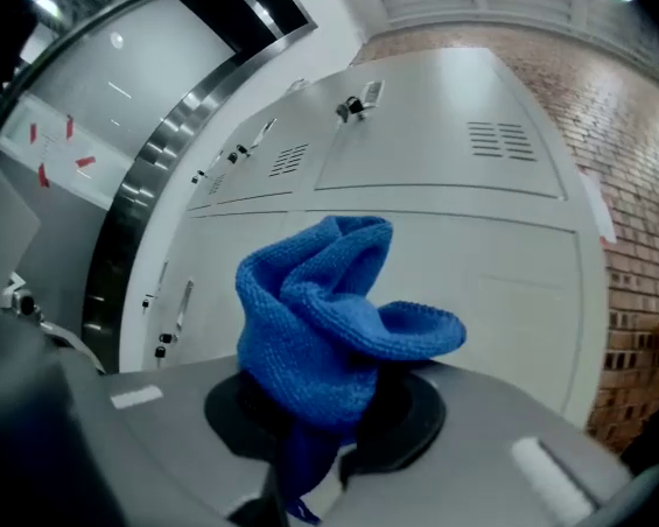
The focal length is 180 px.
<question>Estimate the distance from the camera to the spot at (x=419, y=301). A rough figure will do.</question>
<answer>Roughly 5 inches.</answer>
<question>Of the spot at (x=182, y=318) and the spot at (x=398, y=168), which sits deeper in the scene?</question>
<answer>The spot at (x=182, y=318) is farther.</answer>
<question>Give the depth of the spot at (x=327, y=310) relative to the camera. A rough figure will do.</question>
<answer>3 inches from the camera.</answer>
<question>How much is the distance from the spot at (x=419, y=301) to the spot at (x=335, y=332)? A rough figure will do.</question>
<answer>Approximately 3 inches.</answer>
